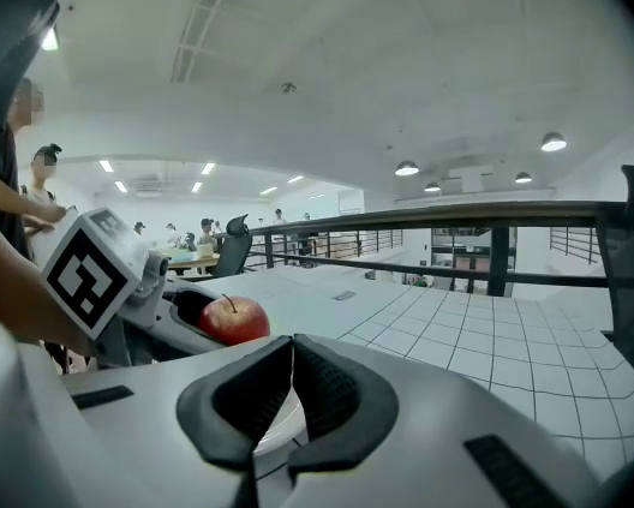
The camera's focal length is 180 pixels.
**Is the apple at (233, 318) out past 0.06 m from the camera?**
yes

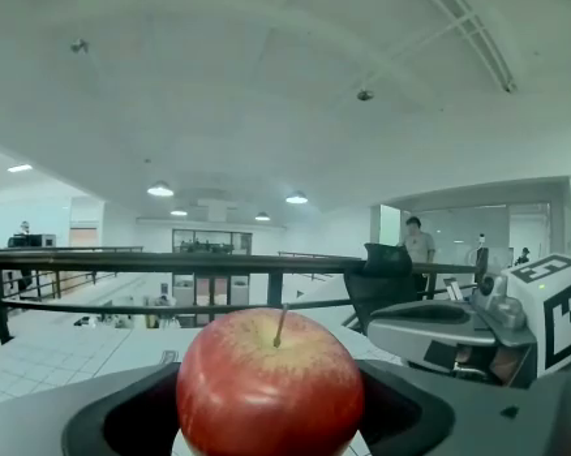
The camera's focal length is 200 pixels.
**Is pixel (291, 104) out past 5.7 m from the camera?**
no

